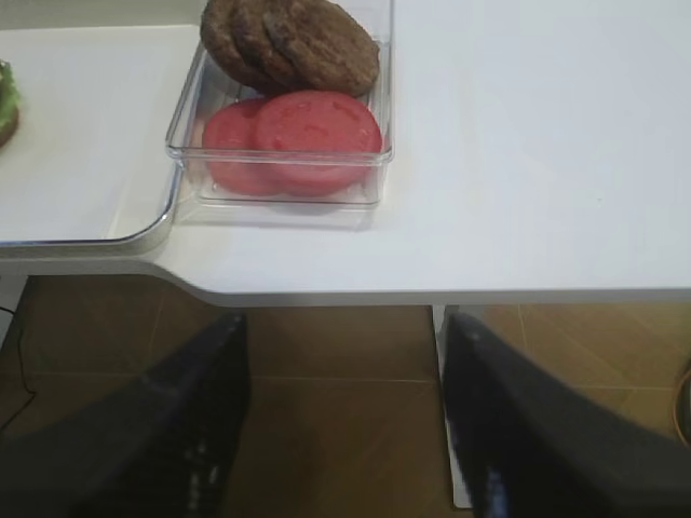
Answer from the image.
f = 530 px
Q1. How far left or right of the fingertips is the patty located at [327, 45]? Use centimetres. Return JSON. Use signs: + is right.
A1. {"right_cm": -1.3}

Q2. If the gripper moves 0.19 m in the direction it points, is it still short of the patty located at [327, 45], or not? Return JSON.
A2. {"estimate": true}

